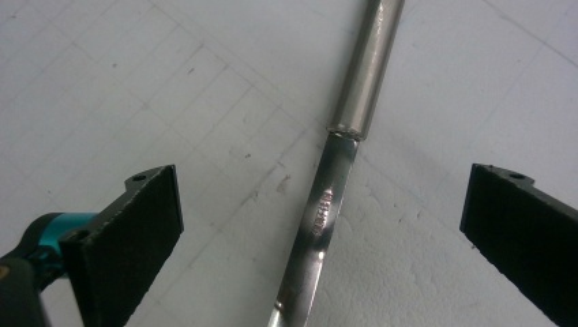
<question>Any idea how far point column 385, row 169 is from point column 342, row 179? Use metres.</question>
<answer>0.027</answer>
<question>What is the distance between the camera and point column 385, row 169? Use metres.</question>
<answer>0.160</answer>
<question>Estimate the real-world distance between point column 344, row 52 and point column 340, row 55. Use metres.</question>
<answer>0.003</answer>
